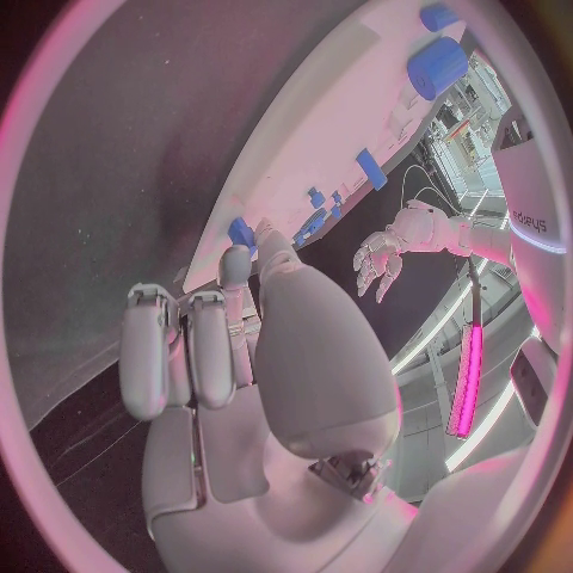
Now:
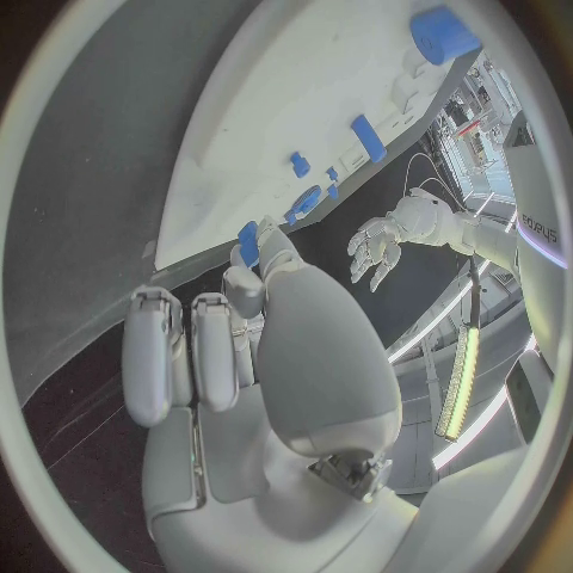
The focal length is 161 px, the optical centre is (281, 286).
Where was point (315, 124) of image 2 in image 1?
[329, 165]
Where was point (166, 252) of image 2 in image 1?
[195, 276]
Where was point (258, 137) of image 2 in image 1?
[287, 181]
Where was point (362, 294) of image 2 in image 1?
[367, 305]
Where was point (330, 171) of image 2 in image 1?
[334, 195]
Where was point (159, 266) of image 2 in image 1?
[187, 289]
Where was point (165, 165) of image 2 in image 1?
[207, 202]
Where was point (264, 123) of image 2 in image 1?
[293, 170]
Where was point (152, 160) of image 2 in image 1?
[198, 198]
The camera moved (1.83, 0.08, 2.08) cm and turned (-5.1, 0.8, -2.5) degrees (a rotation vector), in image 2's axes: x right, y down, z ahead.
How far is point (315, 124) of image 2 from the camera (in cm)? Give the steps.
Same point in image 1: (329, 165)
Lens distortion: too large to triangulate
Depth by eye ≈ 9.1 cm
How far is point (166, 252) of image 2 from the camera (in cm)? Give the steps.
Same point in image 1: (195, 276)
Lens distortion: too large to triangulate
Depth by eye ≈ 13.2 cm
